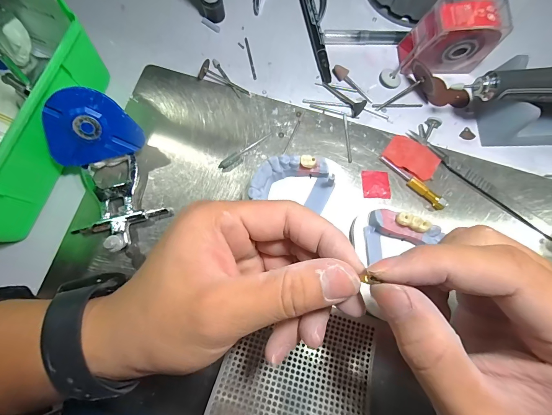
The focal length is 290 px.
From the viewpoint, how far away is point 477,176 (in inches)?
9.42

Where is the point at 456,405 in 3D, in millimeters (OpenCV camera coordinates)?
(67, 73, 108)

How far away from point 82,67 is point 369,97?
0.23m

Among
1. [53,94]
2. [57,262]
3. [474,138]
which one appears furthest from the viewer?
[474,138]

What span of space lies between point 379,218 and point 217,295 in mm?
129

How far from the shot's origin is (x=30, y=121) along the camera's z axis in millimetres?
188

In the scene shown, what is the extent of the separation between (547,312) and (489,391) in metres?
0.04

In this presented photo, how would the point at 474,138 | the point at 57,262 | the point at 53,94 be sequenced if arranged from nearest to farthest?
the point at 53,94 < the point at 57,262 < the point at 474,138

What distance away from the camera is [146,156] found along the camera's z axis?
0.794 ft

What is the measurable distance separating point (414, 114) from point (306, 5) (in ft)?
0.45

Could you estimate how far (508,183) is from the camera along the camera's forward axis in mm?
243

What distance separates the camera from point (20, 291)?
0.613 feet

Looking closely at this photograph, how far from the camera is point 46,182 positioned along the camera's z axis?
22.6 centimetres

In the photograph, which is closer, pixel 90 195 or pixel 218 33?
pixel 90 195

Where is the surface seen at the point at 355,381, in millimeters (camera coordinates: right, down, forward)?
(52, 115, 193)

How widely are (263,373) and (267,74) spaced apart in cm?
23.7

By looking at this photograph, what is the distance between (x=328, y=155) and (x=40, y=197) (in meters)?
0.23

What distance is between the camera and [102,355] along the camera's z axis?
13.6 centimetres

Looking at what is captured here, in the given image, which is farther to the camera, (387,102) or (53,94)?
(387,102)

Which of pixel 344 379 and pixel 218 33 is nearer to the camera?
pixel 344 379

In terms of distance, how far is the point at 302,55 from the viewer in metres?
0.27

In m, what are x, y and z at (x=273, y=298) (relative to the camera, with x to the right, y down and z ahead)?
(-0.001, 0.038, 0.123)

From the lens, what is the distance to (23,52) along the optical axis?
0.753 ft
